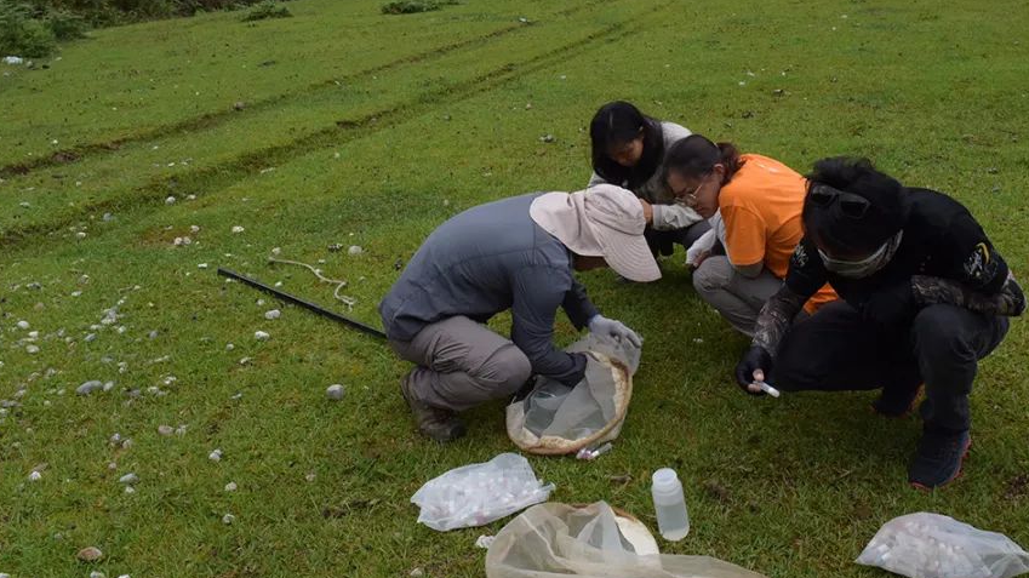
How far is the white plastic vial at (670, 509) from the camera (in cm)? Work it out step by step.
Endpoints: (663, 467), (677, 542)
Physical size ≈ 30.1 cm
Size in the image = sqrt((677 - 663)^2 + (542 - 467)^2) = 76 px
Focal length ≈ 860 px
Depth = focal length * physical size / size in the image = 860 * 30.1 / 76 = 340.6 cm
